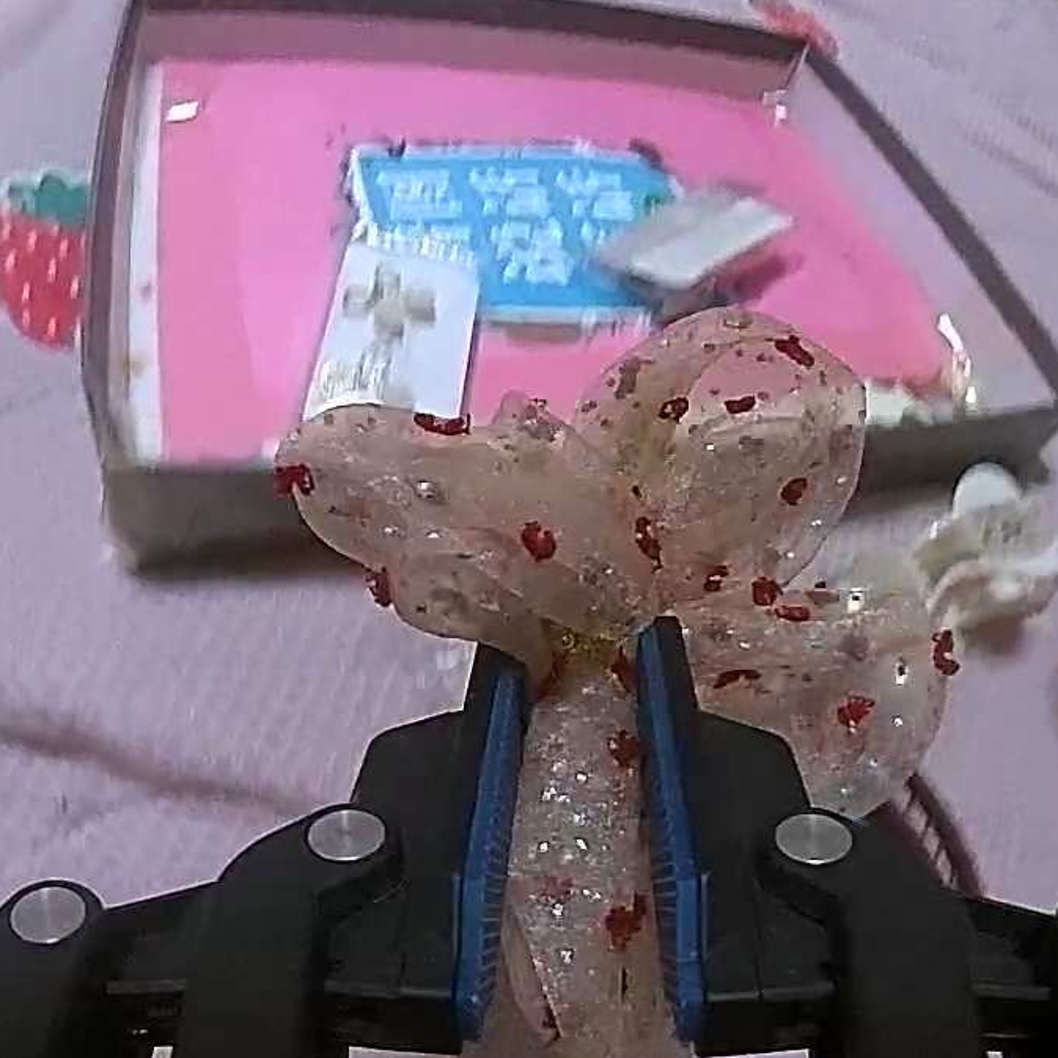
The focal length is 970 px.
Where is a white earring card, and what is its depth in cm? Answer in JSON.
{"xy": [396, 335], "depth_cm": 25.4}
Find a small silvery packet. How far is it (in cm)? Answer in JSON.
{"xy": [692, 235], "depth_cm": 31.5}
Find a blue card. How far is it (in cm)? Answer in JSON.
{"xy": [513, 219], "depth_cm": 31.8}
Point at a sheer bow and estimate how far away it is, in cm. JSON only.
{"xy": [576, 491], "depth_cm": 13.4}
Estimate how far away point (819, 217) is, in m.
0.385
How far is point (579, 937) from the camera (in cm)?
10.4
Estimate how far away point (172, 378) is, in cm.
24.1
